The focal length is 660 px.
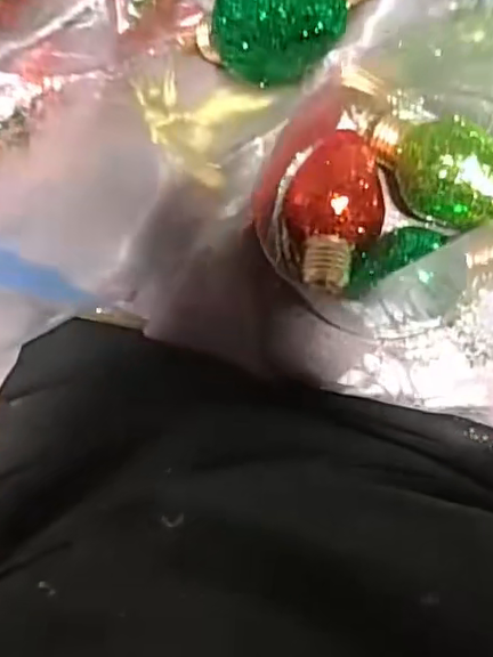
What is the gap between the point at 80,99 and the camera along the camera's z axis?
0.391m

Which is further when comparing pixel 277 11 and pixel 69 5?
pixel 69 5

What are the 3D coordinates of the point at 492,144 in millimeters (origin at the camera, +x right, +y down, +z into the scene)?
(126, -94, 338)

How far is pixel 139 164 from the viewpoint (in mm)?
378

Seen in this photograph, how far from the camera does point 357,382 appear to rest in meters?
0.377

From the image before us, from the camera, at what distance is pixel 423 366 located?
37.7 cm

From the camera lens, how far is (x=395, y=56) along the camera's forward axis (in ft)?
1.232

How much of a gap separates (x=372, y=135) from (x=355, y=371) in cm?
12.9

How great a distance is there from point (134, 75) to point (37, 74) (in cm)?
5.3

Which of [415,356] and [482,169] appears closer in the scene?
[482,169]

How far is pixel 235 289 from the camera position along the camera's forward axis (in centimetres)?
35.5

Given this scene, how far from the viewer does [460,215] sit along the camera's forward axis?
13.35 inches

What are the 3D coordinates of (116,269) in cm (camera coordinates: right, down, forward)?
(-7.1, -3.2, 38.0)

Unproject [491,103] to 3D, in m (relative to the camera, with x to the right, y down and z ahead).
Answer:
(0.142, -0.129, 0.384)

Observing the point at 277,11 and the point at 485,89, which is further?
the point at 485,89

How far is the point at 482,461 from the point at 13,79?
342 millimetres

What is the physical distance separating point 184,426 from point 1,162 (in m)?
0.181

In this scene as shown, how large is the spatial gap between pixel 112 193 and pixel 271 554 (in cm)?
24.3

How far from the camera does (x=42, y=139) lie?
392 millimetres

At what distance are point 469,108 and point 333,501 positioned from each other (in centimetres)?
25.9

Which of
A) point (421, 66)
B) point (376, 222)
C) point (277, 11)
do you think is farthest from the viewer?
point (421, 66)

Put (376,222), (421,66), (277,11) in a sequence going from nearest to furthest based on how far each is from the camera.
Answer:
1. (277,11)
2. (376,222)
3. (421,66)

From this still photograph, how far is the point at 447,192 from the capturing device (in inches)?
13.28
